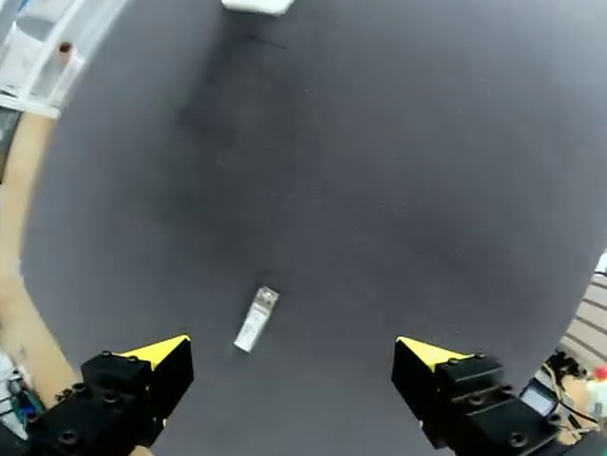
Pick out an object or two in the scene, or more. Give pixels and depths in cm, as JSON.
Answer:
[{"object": "module", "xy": [256, 318], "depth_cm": 20.3}]

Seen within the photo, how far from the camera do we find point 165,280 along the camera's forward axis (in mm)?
226

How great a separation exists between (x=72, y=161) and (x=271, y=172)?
286 millimetres

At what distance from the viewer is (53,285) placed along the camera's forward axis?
27.1 cm

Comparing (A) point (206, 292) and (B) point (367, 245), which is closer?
(B) point (367, 245)

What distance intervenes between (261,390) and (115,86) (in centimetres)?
36.9

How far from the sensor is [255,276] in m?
0.209

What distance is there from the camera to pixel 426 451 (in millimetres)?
176

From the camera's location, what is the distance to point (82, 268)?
253 millimetres

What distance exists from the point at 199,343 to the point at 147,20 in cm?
39.3

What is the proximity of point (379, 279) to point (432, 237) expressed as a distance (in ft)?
0.158

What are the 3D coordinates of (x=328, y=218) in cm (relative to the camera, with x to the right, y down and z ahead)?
(1.7, -0.7, 19.8)

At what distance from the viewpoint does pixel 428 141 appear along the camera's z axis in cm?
18.2

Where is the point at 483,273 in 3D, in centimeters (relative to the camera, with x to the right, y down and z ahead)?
(13.3, 3.2, 17.3)

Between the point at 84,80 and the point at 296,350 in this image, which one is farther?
the point at 84,80

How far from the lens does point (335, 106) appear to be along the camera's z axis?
197mm

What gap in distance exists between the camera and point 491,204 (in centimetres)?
17.2

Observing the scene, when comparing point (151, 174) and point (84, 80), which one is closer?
point (151, 174)
